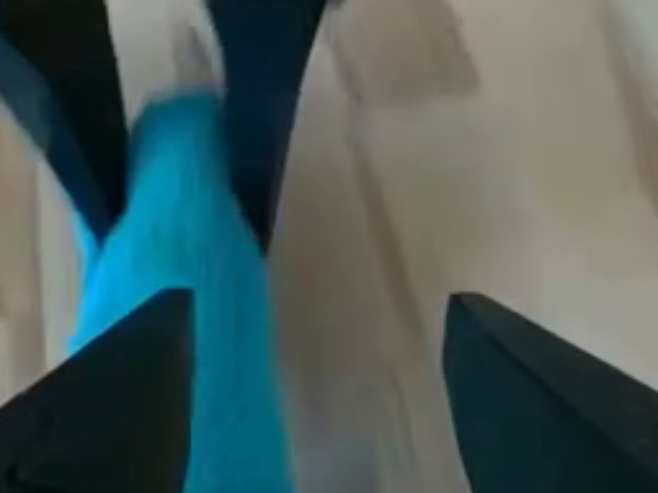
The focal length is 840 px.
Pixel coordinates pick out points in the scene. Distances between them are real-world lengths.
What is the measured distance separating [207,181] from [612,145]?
120 millimetres

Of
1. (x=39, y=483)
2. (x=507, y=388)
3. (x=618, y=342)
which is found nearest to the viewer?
(x=39, y=483)

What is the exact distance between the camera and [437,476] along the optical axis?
193mm

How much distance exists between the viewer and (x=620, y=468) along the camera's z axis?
2.71 inches

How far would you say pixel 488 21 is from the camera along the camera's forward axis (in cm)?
25.7

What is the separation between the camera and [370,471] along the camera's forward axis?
0.636ft

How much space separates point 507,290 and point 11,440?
0.17 metres

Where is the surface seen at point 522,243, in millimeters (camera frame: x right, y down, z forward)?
(49, -1, 221)

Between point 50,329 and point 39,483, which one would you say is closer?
point 39,483

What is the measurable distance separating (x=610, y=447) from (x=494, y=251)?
152mm

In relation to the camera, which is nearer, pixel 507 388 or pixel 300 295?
pixel 507 388

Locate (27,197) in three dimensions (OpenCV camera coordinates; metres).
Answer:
(-0.085, -0.014, 0.228)

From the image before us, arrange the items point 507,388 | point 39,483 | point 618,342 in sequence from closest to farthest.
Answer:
point 39,483, point 507,388, point 618,342

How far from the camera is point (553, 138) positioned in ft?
0.78

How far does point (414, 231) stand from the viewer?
223mm

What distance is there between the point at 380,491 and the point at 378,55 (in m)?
0.13

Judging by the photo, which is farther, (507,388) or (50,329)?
(50,329)

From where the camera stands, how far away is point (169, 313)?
0.315 ft

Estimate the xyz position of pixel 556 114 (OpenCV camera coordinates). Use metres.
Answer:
(0.064, -0.038, 0.241)

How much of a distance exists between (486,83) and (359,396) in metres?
0.10

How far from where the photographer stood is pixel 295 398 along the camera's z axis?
201 millimetres

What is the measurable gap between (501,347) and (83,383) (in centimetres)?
4.3

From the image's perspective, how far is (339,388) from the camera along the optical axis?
0.20 metres
